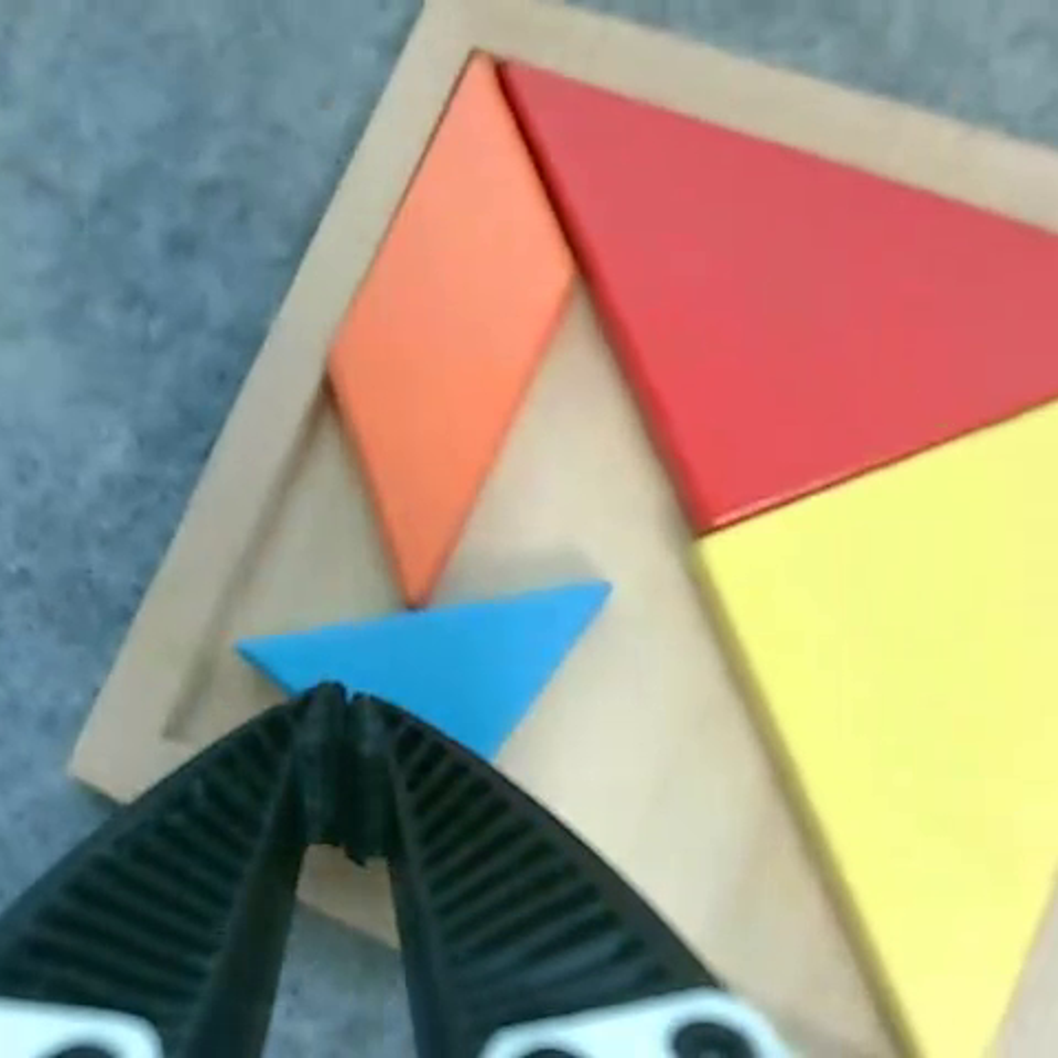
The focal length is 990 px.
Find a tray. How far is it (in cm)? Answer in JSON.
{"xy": [278, 417], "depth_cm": 13.2}
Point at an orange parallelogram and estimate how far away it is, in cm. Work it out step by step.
Pixel: (448, 333)
Edges: (359, 289), (535, 371)
Size in pixels = sqrt((535 - 359)**2 + (371 - 289)**2) = 194 px
Real size ~ 2.6 cm
Distance = focal length * real size / size in pixels = 990 * 2.6 / 194 = 13.3 cm
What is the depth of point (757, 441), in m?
0.12
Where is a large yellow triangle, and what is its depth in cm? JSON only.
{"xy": [915, 706], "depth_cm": 11.4}
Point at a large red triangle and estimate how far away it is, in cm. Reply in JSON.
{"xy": [807, 285], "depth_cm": 12.2}
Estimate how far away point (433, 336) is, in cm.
12.9
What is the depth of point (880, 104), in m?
0.12
